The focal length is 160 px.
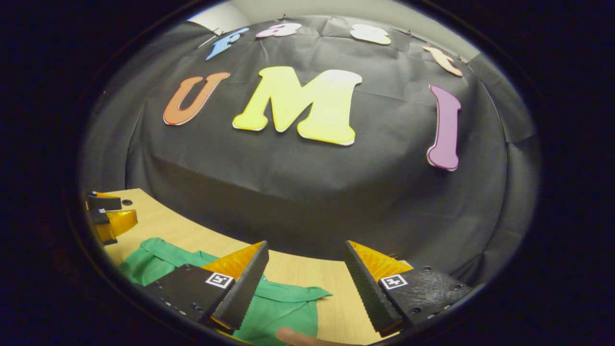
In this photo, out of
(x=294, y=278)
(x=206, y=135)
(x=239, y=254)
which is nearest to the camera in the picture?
(x=239, y=254)

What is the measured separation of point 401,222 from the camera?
36.6 centimetres

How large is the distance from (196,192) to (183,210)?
117mm

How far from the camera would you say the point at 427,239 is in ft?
1.161

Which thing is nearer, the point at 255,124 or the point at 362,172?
the point at 362,172

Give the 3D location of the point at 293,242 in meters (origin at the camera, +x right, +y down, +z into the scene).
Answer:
(-0.044, 0.208, 0.393)

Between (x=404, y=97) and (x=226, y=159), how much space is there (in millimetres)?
575

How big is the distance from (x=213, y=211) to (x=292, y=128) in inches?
14.09

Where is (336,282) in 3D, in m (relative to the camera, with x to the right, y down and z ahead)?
(0.067, 0.292, 0.289)

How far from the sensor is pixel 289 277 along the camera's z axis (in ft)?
0.944

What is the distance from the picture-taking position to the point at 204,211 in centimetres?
38.6

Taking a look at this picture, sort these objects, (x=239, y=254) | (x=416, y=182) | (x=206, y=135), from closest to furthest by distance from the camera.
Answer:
(x=239, y=254), (x=416, y=182), (x=206, y=135)

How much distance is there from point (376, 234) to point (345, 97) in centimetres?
45.5

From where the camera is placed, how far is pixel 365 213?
370 millimetres

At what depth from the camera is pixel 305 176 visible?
37.1 cm

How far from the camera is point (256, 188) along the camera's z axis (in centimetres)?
37.7

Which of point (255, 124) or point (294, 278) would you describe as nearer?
point (294, 278)

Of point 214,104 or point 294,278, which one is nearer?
point 294,278

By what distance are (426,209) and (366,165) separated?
0.833 feet

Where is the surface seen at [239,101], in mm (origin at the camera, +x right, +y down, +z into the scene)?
(-227, -278, 403)

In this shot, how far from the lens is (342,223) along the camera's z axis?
0.378m

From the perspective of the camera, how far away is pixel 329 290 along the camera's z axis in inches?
10.07

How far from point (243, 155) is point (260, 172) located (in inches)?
2.82
